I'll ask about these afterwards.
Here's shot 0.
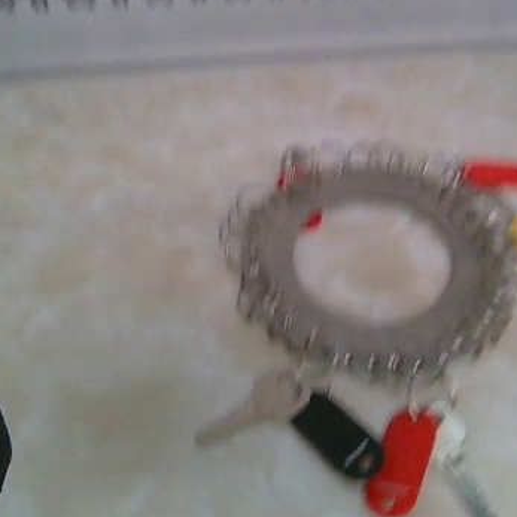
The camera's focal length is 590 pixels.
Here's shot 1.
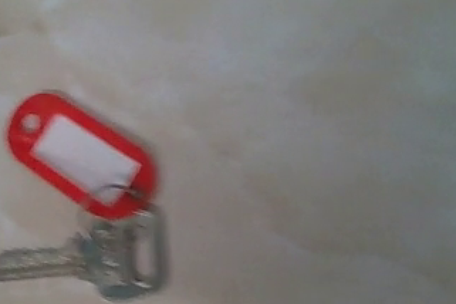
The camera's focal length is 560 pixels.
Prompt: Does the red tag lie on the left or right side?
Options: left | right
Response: left

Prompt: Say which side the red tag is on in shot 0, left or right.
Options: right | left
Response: right

